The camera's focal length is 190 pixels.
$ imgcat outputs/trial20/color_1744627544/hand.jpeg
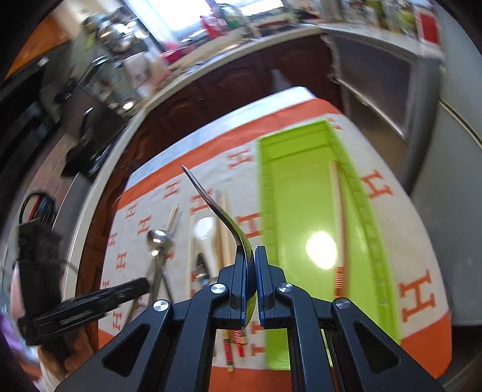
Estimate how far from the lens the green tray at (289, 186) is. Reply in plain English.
Roughly 10.5 inches from the viewpoint.

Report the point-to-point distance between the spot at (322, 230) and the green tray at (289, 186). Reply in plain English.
roughly 3.3 inches

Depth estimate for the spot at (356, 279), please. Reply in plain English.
Its depth is about 6.5 inches.

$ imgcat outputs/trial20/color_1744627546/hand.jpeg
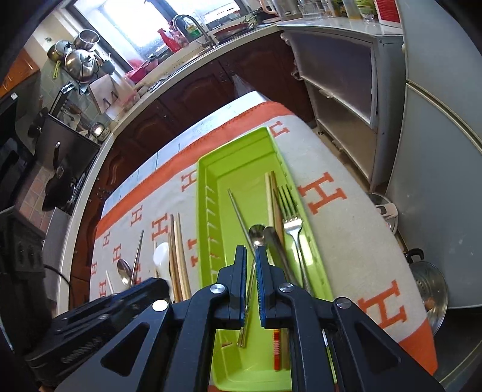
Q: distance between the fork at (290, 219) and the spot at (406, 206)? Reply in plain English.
The distance is about 24.0 inches.

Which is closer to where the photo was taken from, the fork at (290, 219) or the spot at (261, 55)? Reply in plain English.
the fork at (290, 219)

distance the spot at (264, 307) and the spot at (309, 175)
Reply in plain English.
I get 7.7 inches.

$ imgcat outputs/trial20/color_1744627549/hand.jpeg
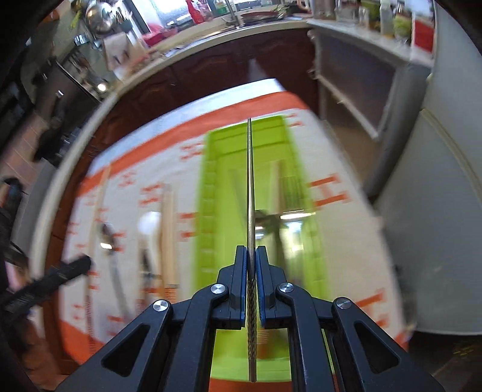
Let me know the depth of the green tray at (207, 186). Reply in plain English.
Around 8.6 inches.

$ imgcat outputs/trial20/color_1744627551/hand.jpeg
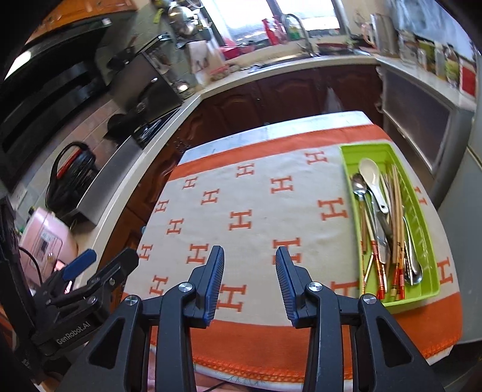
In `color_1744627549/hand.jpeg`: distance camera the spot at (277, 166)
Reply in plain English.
Maybe 9.9 inches.

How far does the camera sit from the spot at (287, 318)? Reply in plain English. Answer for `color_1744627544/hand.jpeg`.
Estimated at 2.6 inches.

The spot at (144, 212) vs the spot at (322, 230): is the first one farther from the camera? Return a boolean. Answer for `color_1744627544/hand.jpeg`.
true

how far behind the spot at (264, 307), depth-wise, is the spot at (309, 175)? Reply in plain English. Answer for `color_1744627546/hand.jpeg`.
6.3 inches.

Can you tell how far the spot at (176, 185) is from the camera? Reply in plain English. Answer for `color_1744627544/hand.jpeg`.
Roughly 15.8 inches from the viewpoint.

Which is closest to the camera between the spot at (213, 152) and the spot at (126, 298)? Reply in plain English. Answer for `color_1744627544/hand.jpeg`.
The spot at (126, 298) is the nearer one.

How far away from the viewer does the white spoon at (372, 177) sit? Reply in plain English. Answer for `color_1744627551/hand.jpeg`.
I'd estimate 11.4 inches.

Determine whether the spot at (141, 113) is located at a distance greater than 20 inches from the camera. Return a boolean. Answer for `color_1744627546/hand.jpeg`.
true

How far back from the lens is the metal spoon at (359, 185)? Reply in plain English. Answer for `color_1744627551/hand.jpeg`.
Depth: 11.5 inches.

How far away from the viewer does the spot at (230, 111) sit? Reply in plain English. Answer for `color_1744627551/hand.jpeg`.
Close to 41.7 inches.

